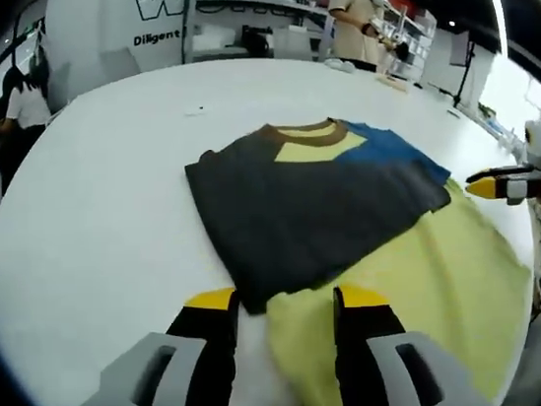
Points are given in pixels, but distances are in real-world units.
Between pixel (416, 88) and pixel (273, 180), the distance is 163 cm.
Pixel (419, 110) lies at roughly 54 cm from the camera.
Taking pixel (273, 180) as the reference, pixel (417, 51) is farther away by 233 cm.
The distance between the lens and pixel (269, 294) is 12 cm.
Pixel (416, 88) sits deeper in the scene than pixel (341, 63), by 29 cm.
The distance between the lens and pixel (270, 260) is 13 cm.
